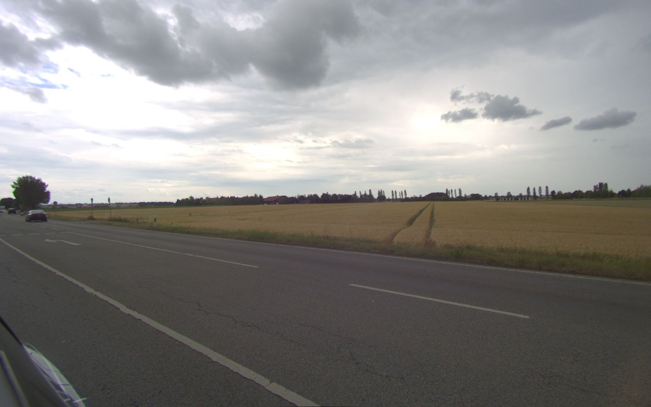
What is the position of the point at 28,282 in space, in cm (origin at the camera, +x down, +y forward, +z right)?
(158, 690, -596)

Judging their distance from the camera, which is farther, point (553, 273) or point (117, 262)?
point (117, 262)

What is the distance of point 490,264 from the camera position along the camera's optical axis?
29.0 feet

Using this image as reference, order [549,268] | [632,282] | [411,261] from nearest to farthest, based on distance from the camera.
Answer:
[632,282] < [549,268] < [411,261]

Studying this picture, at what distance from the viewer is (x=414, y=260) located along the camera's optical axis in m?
9.60

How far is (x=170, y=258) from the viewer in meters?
10.3

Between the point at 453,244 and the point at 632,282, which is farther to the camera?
the point at 453,244

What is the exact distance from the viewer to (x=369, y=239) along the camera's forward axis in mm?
15866

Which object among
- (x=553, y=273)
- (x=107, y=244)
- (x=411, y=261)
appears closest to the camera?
(x=553, y=273)

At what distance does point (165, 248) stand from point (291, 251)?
5.03 metres

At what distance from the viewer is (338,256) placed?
34.9ft

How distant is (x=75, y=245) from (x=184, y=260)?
820cm

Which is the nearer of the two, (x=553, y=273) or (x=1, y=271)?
(x=553, y=273)

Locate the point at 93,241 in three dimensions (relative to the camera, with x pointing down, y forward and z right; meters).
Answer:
(1.87, 16.46, -11.03)

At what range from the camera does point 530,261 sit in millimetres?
8504

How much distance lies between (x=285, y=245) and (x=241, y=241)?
10.4ft

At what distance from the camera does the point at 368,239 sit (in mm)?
16010

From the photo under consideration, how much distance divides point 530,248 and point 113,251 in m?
14.7

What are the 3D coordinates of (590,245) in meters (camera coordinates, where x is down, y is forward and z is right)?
(1.45, 11.81, 9.44)

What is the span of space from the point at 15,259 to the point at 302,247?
9.12 metres

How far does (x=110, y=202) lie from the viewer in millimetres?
38561

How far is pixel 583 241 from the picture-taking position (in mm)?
13016

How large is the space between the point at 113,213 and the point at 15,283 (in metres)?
36.7
